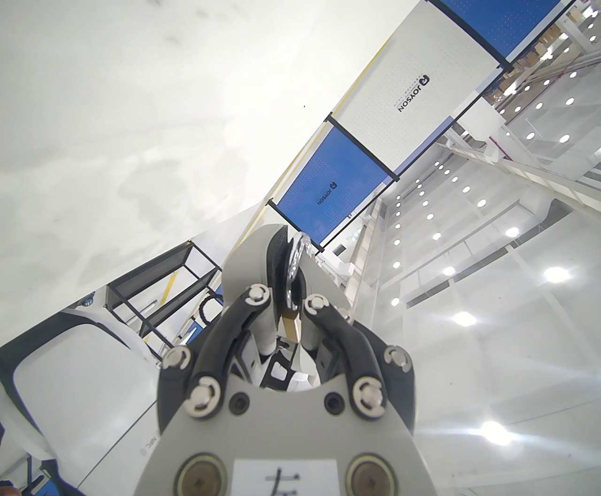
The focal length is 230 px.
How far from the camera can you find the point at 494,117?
8.368 metres

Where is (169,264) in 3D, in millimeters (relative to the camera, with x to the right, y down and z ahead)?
(-1233, 150, 2226)

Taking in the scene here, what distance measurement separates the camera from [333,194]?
3.207 meters

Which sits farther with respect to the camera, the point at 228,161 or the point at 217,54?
the point at 228,161

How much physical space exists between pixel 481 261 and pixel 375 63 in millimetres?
8960

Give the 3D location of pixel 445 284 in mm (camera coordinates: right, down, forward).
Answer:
(6203, 1436, 8852)

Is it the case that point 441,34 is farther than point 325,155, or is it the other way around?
point 325,155

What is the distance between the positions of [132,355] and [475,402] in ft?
31.271

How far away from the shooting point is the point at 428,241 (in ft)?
32.894

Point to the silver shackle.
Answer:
(297,254)

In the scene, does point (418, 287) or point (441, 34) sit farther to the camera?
point (418, 287)

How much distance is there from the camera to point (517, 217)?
7991 millimetres

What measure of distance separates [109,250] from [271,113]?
250mm

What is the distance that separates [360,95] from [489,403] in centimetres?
889.5

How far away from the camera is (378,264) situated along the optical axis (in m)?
11.155

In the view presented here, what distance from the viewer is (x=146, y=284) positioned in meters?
2.145

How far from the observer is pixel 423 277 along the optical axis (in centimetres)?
941.6

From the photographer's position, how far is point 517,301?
6.781 m
